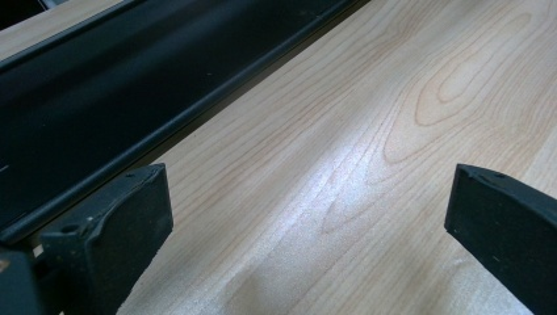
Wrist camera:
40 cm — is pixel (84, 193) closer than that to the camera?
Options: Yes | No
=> Yes
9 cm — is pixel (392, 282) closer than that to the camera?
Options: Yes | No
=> No
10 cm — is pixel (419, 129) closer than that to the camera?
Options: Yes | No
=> No
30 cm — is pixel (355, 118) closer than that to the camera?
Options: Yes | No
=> Yes
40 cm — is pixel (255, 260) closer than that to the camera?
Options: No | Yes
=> Yes
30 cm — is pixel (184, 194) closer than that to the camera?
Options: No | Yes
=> Yes
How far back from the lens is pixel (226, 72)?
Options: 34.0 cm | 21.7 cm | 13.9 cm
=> 21.7 cm
